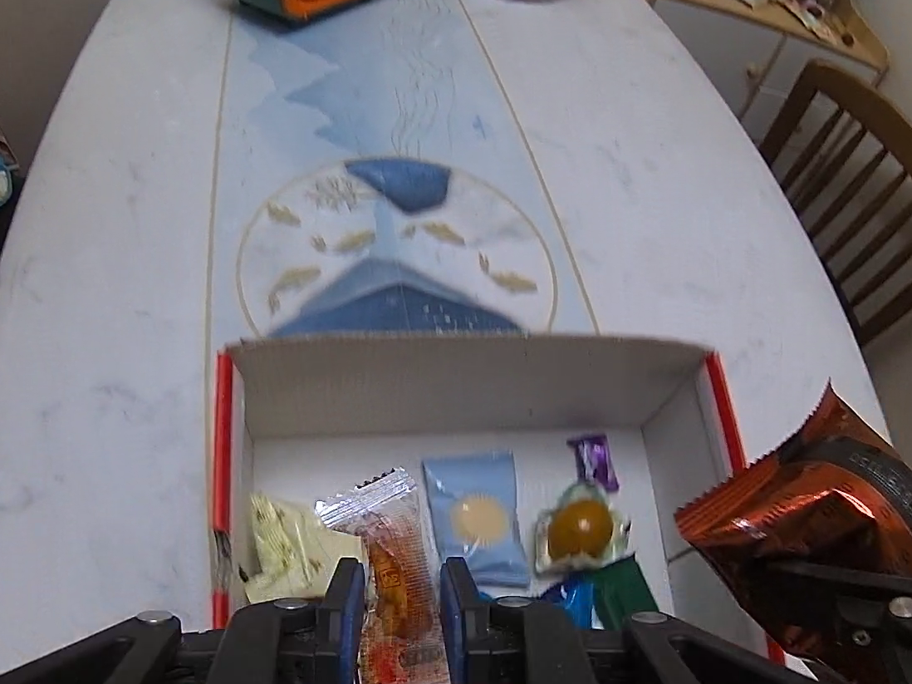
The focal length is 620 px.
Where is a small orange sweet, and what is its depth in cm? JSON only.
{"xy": [580, 529], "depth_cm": 36.8}
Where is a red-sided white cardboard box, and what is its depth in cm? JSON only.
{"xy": [312, 416], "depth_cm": 37.7}
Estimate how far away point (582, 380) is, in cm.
36.5
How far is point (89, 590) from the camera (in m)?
0.347
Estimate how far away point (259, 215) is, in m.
0.481
